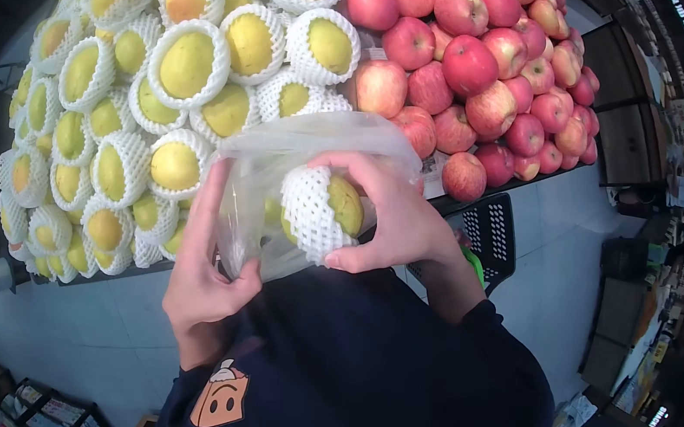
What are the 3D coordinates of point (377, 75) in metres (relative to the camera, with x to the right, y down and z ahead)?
(0.048, -0.182, 0.320)

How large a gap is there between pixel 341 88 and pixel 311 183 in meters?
0.241

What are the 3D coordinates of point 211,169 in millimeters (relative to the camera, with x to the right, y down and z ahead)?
(-94, -31, 175)

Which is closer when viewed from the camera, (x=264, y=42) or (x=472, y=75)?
(x=264, y=42)

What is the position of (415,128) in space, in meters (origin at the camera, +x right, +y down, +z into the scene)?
(0.105, -0.119, 0.356)

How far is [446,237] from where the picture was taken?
248 mm

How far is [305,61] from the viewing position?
0.262 m

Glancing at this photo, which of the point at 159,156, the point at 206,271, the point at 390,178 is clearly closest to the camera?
the point at 206,271

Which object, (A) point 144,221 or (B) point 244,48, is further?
(A) point 144,221

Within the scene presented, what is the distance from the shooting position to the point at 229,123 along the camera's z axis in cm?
28.5

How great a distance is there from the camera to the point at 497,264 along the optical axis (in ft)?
3.649

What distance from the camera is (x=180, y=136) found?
0.260 m

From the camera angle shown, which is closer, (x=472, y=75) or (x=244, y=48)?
(x=244, y=48)

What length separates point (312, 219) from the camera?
20.8 centimetres

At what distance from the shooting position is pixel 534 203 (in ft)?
5.710

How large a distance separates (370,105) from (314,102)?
7.8cm

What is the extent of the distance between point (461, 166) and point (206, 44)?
0.383 m

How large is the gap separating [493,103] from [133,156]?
0.468 m

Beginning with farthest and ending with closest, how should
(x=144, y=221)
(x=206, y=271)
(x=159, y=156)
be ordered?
(x=144, y=221) > (x=159, y=156) > (x=206, y=271)

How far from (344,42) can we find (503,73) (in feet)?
0.856

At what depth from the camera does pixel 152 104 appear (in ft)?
0.796

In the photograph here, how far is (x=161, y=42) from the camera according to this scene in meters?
0.187

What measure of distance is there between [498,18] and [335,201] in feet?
1.241
